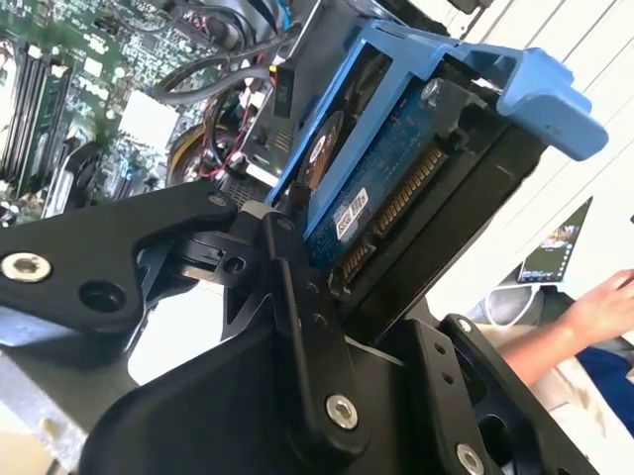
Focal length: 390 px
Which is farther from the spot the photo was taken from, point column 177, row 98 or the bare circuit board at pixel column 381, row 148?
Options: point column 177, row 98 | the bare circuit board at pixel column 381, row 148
point column 177, row 98
